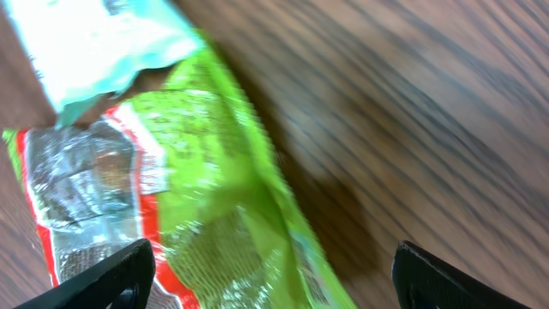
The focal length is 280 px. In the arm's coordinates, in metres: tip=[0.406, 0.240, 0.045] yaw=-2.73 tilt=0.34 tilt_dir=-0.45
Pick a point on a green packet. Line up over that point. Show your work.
Green packet: at (184, 175)
Spot straight below the gripper: (289, 215)
Error right in the image ≈ -0.045 m
Error up in the image ≈ 0.020 m
Image right, in the arm's axes = (cos(yaw), sin(yaw)) = (cos(-2.73), sin(-2.73)) = (-0.916, -0.400)
Image up, in the arm's axes = (-sin(yaw), cos(yaw)) = (0.400, -0.916)
Move = error right × image right + error up × image up = -0.045 × (-0.916, -0.400) + 0.020 × (0.400, -0.916) = (0.049, 0.000) m
Target = tip + move = (0.406, 0.240) + (0.049, 0.000) = (0.455, 0.240) m
Distance to move = √(0.049² + 0.000²) = 0.049 m
Lined up already (within 0.02 m)? 0.049 ≥ 0.02, so no
